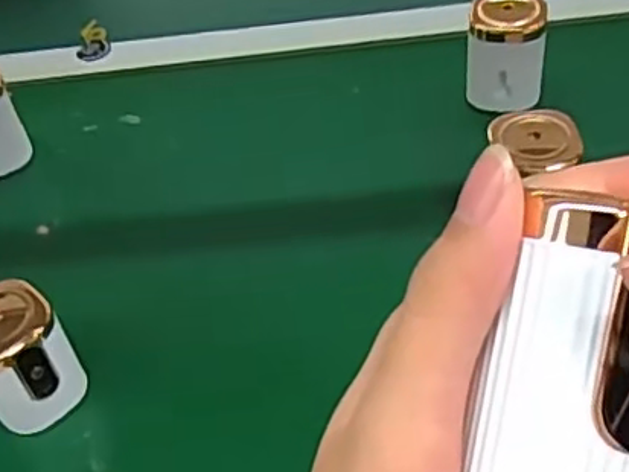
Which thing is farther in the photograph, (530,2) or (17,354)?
(530,2)

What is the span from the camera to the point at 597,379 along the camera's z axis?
0.563ft

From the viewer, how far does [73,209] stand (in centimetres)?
73.2

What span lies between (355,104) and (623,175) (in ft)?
1.659

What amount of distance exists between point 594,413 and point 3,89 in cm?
57.4

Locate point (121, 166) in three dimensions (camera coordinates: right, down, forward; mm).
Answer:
(-162, -58, 725)

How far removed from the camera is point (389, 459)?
0.590 feet

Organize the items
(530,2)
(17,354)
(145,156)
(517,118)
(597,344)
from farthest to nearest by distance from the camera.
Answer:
1. (145,156)
2. (530,2)
3. (517,118)
4. (17,354)
5. (597,344)

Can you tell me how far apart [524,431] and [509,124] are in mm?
393

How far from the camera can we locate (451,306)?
0.587ft

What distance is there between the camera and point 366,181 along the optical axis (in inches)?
28.97

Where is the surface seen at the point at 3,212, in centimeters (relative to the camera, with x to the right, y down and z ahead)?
(-25.7, -2.0, 71.3)

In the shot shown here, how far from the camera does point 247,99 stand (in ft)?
2.356

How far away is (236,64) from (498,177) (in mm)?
555

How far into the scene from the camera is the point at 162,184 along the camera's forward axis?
741 mm

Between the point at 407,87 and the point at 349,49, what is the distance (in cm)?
5.5

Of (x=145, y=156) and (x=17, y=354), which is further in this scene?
(x=145, y=156)

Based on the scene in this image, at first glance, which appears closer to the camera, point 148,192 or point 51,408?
point 51,408

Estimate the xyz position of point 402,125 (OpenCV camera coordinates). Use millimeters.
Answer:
(72, -90, 707)

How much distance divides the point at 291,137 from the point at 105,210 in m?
0.171

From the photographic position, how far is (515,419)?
0.174 m

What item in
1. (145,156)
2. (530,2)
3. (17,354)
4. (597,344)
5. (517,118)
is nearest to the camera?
(597,344)

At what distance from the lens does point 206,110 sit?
720 mm
